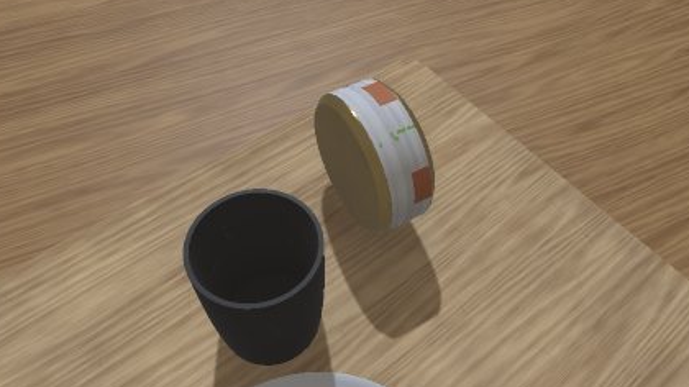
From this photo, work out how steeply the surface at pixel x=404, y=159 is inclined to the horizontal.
About 45°

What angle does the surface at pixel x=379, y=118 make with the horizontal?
About 11°

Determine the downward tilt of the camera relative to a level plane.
About 55°

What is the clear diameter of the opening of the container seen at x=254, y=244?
About 5.6 cm

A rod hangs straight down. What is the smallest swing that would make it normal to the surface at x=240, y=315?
About 89°

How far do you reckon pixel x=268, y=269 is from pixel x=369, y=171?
About 8.5 cm

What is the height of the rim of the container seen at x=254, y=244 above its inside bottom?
About 7.7 cm

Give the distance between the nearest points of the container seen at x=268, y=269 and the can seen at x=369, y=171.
About 4.0 cm

